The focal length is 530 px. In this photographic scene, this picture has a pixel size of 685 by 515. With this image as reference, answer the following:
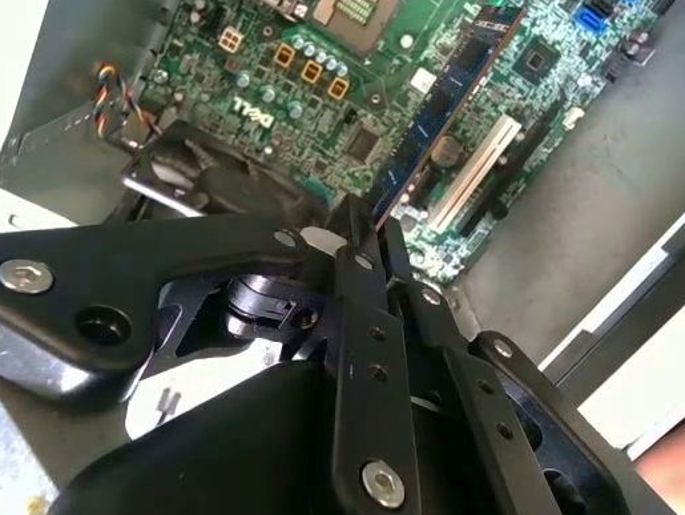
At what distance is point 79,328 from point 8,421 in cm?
1.3

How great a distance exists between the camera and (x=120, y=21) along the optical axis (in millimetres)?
245

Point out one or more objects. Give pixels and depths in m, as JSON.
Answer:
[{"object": "ram", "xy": [442, 105], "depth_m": 0.150}]

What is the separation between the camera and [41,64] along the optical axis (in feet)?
0.613

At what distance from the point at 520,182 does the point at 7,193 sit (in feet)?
0.964

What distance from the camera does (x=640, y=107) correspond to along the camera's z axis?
29.2 centimetres

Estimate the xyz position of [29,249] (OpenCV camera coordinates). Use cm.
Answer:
(-4.5, -0.1, 7.5)

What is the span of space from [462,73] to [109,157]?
186 mm

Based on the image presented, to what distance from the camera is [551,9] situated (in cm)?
30.3

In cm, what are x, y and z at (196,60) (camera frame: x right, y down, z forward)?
(-8.7, -11.7, 31.0)

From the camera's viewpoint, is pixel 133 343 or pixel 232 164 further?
pixel 232 164

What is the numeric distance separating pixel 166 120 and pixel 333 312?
0.792ft

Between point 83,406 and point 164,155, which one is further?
point 164,155

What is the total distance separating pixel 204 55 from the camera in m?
0.309

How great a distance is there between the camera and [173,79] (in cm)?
31.5

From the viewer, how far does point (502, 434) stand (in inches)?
3.30

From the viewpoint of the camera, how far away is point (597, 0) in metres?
0.294

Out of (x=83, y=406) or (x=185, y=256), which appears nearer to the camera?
(x=83, y=406)
